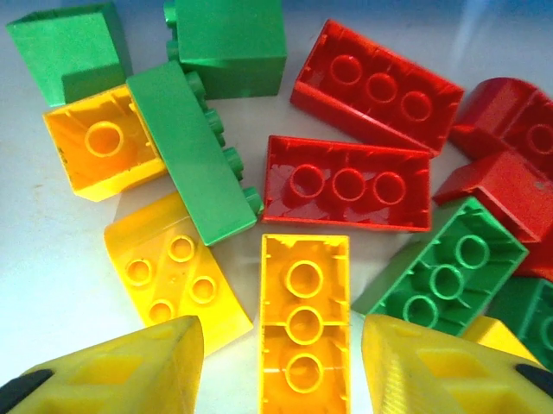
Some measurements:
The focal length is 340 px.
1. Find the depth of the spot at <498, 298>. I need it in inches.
5.5 in
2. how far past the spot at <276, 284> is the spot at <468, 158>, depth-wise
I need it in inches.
1.4 in
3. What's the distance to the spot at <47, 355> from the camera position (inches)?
5.1 in
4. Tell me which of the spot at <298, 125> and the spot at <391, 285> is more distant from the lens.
the spot at <298, 125>
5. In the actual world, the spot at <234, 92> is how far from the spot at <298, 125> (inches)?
1.2 in
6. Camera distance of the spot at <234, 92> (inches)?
5.7 in
